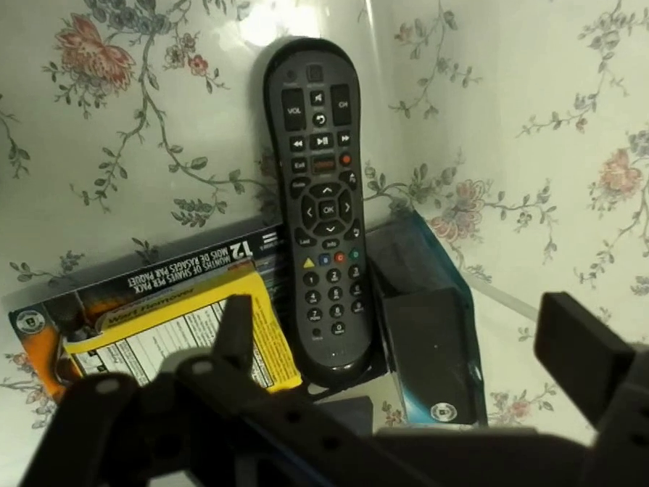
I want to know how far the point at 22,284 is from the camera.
around 0.296 meters
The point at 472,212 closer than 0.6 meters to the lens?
yes
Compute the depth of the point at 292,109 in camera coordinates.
around 0.272 meters
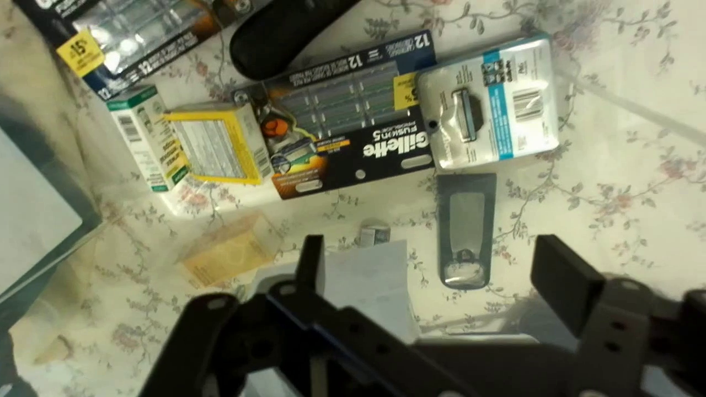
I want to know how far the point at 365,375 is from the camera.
around 0.080 meters
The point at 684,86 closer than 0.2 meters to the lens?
no
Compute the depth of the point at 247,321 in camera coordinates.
around 0.111 meters
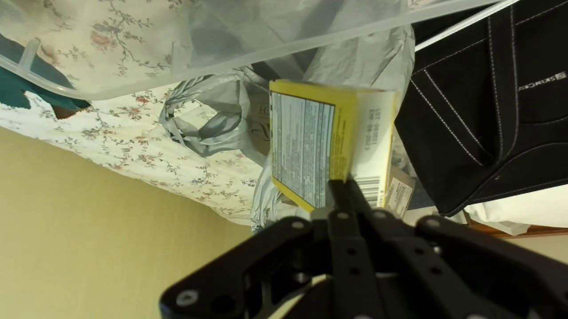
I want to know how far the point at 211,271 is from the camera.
around 0.095 meters
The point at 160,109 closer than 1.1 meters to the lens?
yes
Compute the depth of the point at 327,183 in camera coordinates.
around 0.166 meters
